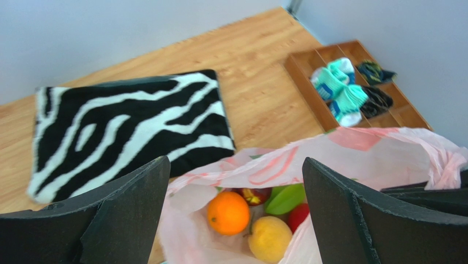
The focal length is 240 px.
Prompt: How far do I need to slide sideways to line up with the yellow fruit at (x=269, y=239)?
Response: right: 5.4cm

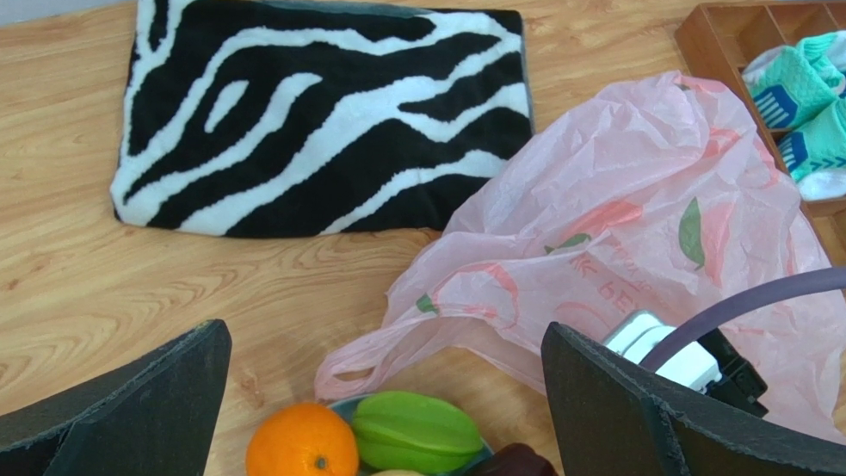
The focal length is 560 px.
Prompt: How far do I need to slide sideways to line up with the green fruit?
Response: right: 1.8cm

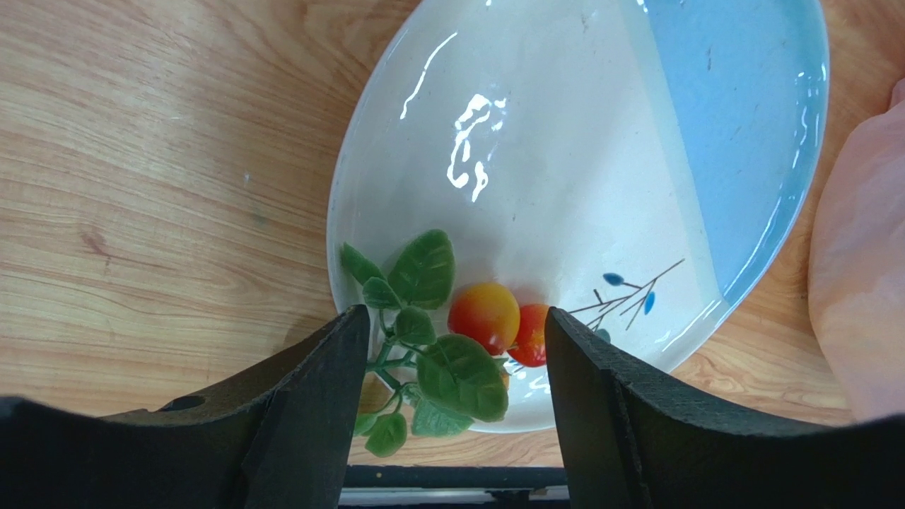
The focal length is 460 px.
Prompt: How far do I need to slide sideways to line up with the small leafy berry sprig?
Response: right: 0.4cm

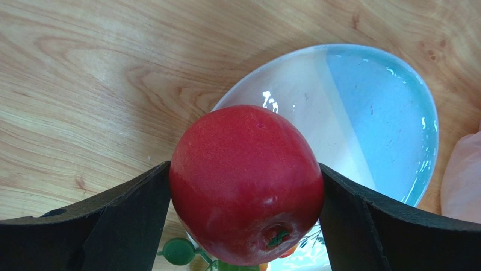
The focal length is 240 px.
Prompt: How far do I need to slide sideways to line up with the plate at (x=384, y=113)?
Response: right: 10.5cm

